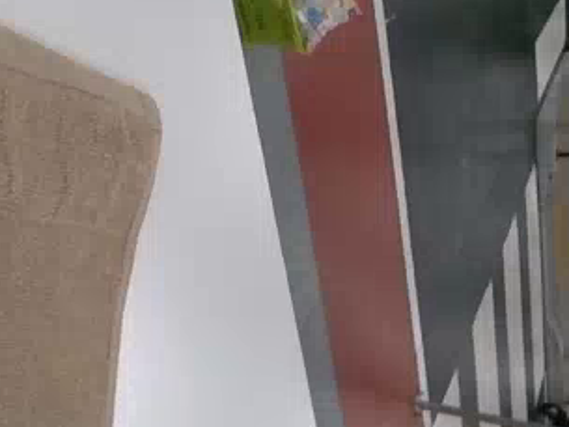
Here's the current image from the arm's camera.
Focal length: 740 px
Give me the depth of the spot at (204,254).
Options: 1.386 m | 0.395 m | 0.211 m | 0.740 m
0.395 m
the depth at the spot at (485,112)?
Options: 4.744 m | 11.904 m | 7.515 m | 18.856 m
4.744 m
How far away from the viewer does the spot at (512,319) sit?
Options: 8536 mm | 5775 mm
5775 mm
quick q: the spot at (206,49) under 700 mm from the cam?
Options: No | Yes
Yes
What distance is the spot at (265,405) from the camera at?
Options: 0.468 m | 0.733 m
0.468 m
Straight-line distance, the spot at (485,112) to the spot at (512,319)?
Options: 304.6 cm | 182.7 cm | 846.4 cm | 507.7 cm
182.7 cm
